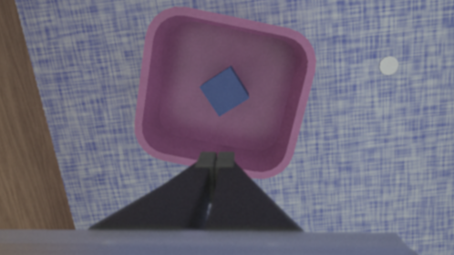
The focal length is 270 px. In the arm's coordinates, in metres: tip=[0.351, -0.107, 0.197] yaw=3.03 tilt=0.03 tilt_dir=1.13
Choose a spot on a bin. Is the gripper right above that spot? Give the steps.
Bin: pixel (201, 56)
Going straight down, the gripper lands at: (231, 101)
Error right in the image ≈ -0.034 m
Error up in the image ≈ 0.044 m
Image right, in the arm's axes = (cos(yaw), sin(yaw)) = (cos(3.03), sin(3.03)) = (-0.994, 0.111)
Image up, in the arm's axes = (-sin(yaw), cos(yaw)) = (-0.111, -0.994)
Move = error right · image right + error up · image up = -0.034 · (-0.994, 0.111) + 0.044 · (-0.111, -0.994) = (0.029, -0.048) m
New position = tip + move = (0.351, -0.107) + (0.029, -0.048) = (0.380, -0.155) m
Distance to move = √(0.029² + (-0.048)²) = 0.056 m
Lined up (within 0.02 m)? 0.056 ≥ 0.02, so no
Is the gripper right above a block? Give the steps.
Block: pixel (224, 91)
Going straight down, the gripper lands at: (231, 101)
Error right in the image ≈ -0.007 m
Error up in the image ≈ 0.010 m
Image right, in the arm's axes = (cos(yaw), sin(yaw)) = (cos(3.03), sin(3.03)) = (-0.994, 0.111)
Image up, in the arm's axes = (-sin(yaw), cos(yaw)) = (-0.111, -0.994)
Move = error right · image right + error up · image up = -0.007 · (-0.994, 0.111) + 0.010 · (-0.111, -0.994) = (0.006, -0.011) m
New position = tip + move = (0.351, -0.107) + (0.006, -0.011) = (0.357, -0.118) m
Distance to move = √(0.006² + (-0.011)²) = 0.013 m
Lined up (within 0.02 m)? 0.013 < 0.02, so yes
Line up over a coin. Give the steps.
Coin: pixel (388, 66)
Going straight down, the gripper lands at: (231, 101)
Error right in the image ≈ 0.176 m
Error up in the image ≈ 0.033 m
Image right, in the arm's axes = (cos(yaw), sin(yaw)) = (cos(3.03), sin(3.03)) = (-0.994, 0.111)
Image up, in the arm's axes = (-sin(yaw), cos(yaw)) = (-0.111, -0.994)
Move = error right · image right + error up · image up = 0.176 · (-0.994, 0.111) + 0.033 · (-0.111, -0.994) = (-0.179, -0.013) m
New position = tip + move = (0.351, -0.107) + (-0.179, -0.013) = (0.172, -0.120) m
Distance to move = √((-0.179)² + (-0.013)²) = 0.179 m
Lined up before moving (within 0.02 m)? 0.179 ≥ 0.02, so no
